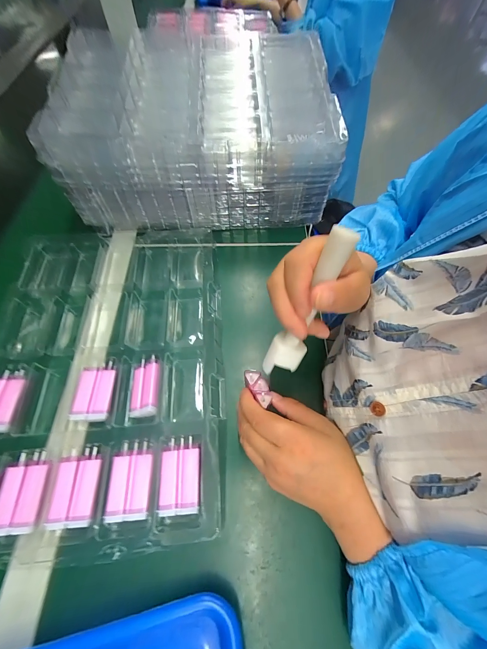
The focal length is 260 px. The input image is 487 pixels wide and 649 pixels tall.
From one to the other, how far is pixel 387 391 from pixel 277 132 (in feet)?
1.260

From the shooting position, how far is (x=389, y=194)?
1.165ft

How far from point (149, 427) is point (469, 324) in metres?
0.309

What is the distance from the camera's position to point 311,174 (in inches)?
14.65

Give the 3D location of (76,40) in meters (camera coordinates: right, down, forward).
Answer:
(-0.278, -0.476, 0.449)

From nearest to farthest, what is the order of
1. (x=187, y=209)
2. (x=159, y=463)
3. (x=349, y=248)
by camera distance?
(x=349, y=248), (x=159, y=463), (x=187, y=209)

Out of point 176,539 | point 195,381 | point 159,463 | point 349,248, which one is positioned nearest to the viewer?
point 349,248

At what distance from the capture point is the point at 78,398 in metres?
0.312

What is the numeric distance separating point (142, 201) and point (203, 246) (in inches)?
4.38

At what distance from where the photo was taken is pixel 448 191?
0.652 feet

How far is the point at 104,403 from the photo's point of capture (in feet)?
1.010

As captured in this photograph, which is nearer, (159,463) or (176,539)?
(176,539)

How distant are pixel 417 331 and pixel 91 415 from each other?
0.343 m

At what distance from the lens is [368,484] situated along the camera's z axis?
22.1 centimetres

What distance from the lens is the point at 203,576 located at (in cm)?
25.2

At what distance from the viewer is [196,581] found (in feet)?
0.825

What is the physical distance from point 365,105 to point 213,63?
2.600ft

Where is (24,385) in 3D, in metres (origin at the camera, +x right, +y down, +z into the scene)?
(-0.262, 0.073, 0.322)

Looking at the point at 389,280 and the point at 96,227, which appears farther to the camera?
the point at 96,227

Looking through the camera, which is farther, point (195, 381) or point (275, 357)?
point (195, 381)

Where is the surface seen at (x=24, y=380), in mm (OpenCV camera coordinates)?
(-264, 68, 324)

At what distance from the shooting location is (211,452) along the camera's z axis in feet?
0.904

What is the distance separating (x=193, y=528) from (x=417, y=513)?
195 millimetres
